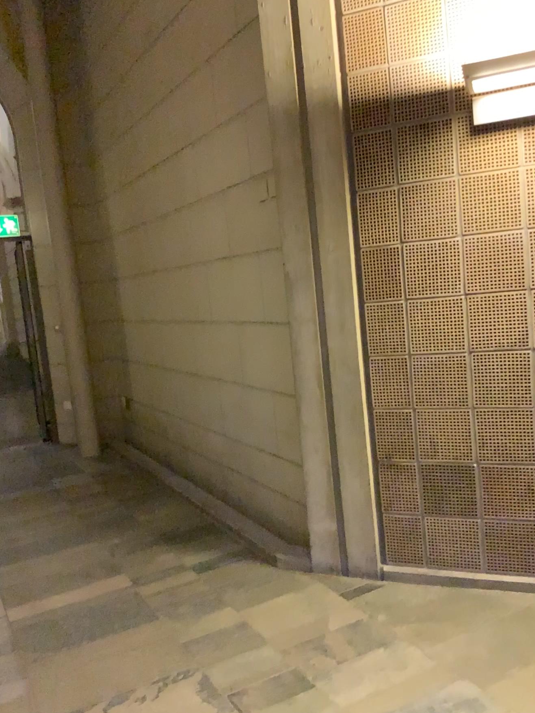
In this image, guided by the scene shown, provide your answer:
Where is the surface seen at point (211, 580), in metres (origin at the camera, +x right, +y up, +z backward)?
(-0.28, -1.12, -3.27)

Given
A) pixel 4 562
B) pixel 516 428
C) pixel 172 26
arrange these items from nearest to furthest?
pixel 516 428
pixel 4 562
pixel 172 26

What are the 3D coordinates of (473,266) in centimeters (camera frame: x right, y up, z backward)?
(89, 39, -280)

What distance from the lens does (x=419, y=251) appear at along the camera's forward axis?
9.42 feet

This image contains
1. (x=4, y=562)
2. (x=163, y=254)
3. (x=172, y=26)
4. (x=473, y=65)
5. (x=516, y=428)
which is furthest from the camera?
(x=163, y=254)

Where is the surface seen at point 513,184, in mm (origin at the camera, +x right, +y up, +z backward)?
(1016, 711, -2681)

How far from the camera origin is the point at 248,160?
11.9ft

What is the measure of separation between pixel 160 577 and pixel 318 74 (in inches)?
100

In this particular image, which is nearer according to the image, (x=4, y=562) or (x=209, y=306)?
(x=4, y=562)

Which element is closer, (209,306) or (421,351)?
(421,351)

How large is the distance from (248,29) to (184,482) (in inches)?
122

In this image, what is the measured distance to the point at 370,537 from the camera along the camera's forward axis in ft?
10.3

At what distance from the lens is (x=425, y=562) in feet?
10.0

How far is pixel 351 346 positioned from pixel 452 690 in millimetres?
1441

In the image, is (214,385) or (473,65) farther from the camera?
(214,385)

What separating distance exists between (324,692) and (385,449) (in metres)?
1.13

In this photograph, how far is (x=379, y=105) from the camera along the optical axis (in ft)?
9.29

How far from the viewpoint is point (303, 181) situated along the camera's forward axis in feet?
9.77

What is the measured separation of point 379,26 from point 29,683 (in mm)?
3038

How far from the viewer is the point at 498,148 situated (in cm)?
268

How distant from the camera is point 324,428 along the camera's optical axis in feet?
10.3

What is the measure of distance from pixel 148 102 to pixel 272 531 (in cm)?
328

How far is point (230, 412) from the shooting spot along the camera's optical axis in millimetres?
4321
